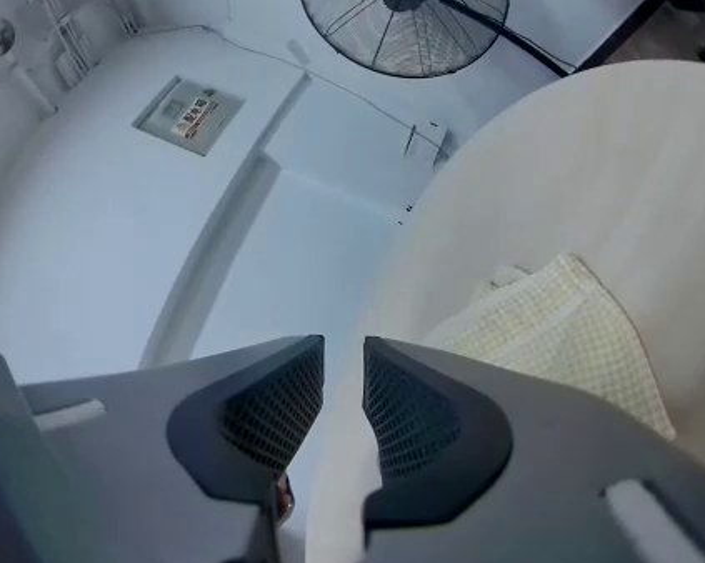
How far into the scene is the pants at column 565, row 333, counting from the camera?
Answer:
18.0 centimeters
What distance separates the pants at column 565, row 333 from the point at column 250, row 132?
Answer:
138.7 centimeters
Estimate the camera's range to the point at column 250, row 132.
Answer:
107.2 centimeters
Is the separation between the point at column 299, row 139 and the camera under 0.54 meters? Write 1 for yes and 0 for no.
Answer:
0
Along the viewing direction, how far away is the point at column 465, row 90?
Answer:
106.6 centimeters
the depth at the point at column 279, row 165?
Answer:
122.4 centimeters
